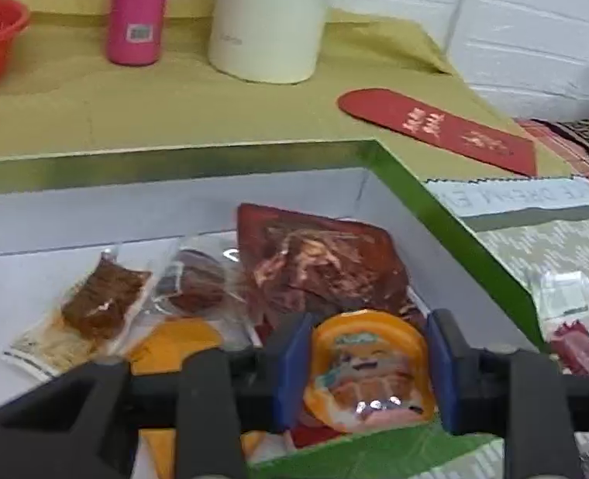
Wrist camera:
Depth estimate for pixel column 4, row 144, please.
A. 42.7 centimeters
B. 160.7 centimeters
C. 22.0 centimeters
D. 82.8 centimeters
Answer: A. 42.7 centimeters
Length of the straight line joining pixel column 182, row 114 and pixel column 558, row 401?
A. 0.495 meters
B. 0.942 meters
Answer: A. 0.495 meters
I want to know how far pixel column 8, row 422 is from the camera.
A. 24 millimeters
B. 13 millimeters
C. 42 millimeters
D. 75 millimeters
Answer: D. 75 millimeters
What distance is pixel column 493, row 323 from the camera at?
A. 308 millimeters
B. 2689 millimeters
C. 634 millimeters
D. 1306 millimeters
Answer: A. 308 millimeters
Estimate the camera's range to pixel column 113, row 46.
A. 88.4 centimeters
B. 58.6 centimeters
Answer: B. 58.6 centimeters
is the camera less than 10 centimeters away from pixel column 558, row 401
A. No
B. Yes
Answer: B. Yes
